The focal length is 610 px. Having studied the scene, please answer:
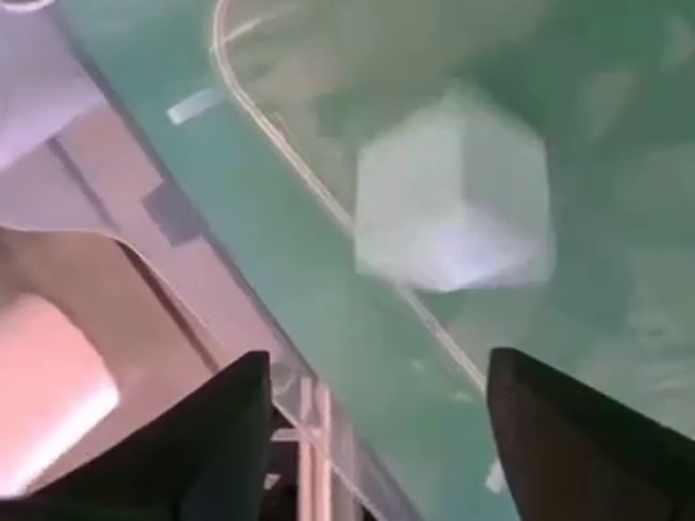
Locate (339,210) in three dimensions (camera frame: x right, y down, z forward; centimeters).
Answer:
(-0.3, -1.5, 18.7)

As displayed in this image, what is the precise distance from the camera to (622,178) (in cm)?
13.5

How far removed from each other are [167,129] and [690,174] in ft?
0.527

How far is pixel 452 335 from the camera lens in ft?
0.629

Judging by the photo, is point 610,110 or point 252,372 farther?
point 610,110

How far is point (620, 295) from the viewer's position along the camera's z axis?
0.152 meters

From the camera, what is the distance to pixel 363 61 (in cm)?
15.2

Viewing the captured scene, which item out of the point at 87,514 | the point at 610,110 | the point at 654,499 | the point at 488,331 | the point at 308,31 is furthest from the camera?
the point at 488,331

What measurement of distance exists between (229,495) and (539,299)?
11.5cm

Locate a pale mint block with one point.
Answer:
(452,216)

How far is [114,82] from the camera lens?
0.702ft

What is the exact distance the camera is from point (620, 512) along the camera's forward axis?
68mm

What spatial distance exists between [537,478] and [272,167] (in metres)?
0.133

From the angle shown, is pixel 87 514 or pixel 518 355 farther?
pixel 518 355

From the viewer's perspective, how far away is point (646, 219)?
138 mm

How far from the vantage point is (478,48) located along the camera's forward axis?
13.5 centimetres

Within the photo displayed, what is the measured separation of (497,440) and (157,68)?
0.159m

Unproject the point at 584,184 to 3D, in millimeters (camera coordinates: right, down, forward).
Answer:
(53, -17, 140)
